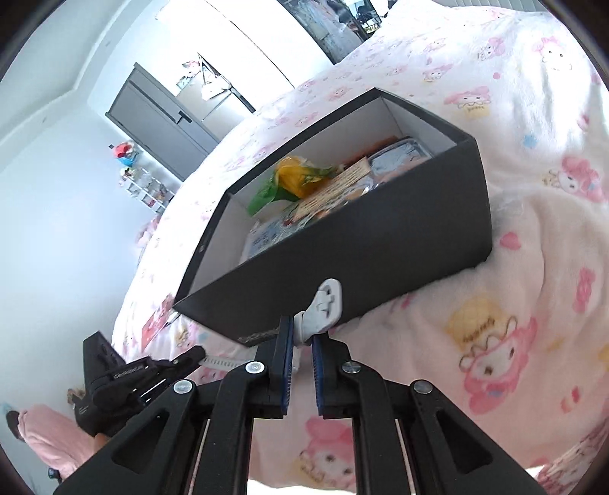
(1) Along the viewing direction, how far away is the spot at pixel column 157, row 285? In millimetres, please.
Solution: 599 mm
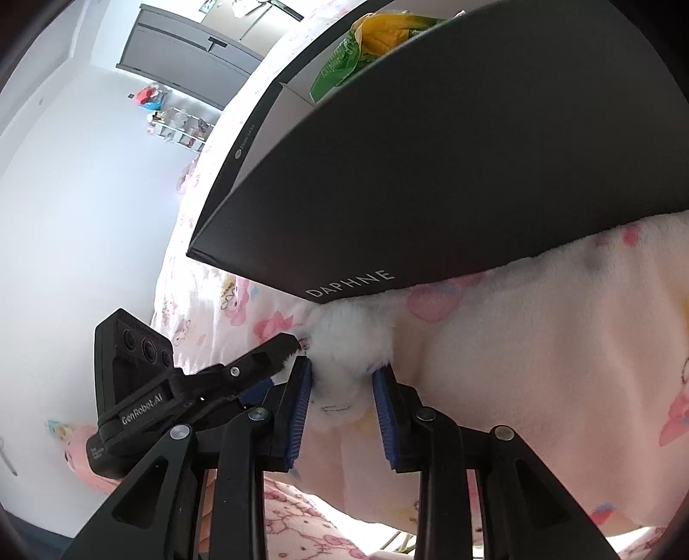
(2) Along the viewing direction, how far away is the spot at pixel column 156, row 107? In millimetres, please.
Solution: 1634 mm
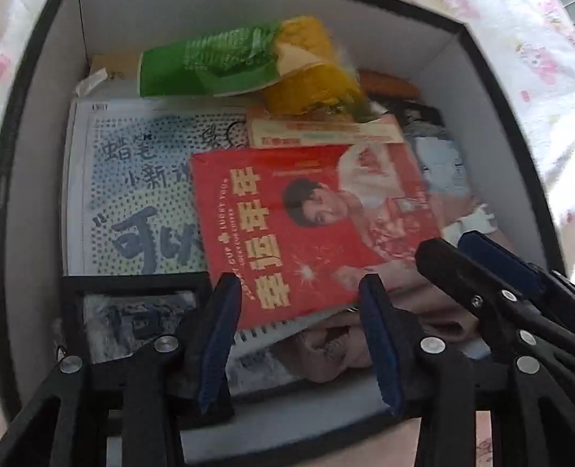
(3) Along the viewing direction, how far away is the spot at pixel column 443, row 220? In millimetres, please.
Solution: 199 mm
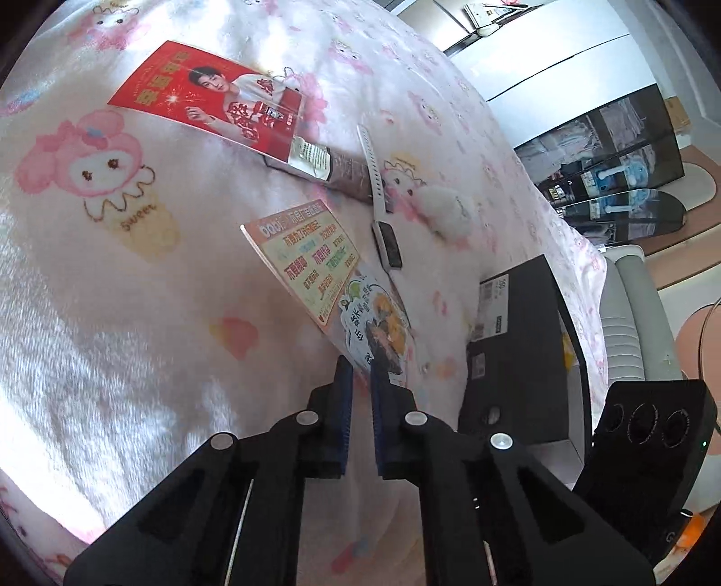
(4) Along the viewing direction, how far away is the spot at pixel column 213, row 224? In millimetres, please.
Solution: 127 mm
